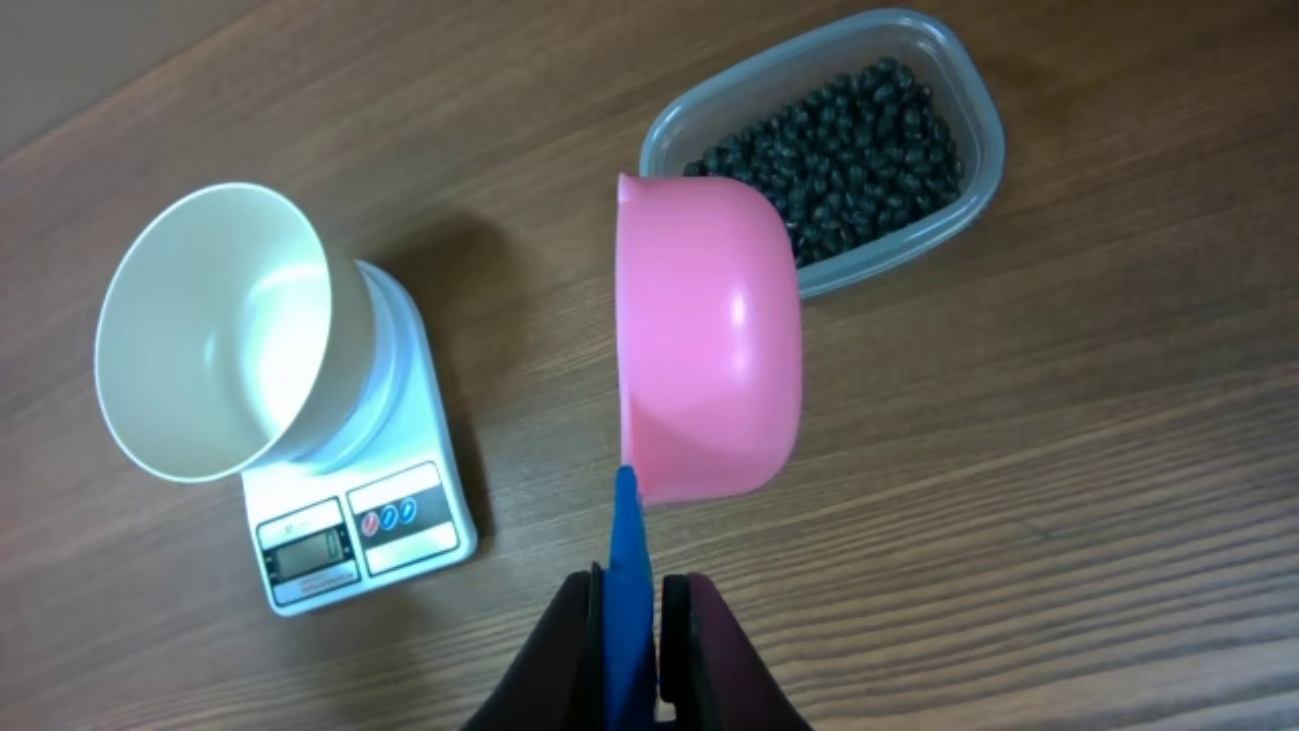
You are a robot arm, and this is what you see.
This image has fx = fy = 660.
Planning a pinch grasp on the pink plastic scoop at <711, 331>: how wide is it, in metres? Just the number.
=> 0.032
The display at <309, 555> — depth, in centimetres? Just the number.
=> 41.5
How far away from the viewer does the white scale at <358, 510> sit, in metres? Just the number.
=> 0.408
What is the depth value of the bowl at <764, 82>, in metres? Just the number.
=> 0.330
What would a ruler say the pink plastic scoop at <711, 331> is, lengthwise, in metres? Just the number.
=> 0.059
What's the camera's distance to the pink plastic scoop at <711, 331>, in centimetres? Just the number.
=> 11.2
